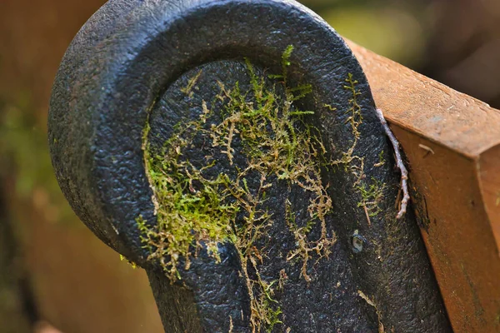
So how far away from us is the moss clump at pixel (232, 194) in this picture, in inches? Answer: 6.8 inches
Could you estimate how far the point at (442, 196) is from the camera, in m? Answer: 0.168 meters
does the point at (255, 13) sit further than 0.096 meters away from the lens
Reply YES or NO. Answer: YES
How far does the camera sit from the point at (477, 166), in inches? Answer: 6.1 inches
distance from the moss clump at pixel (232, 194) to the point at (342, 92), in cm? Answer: 3.3 centimeters
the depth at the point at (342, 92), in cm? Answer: 17.4 centimeters
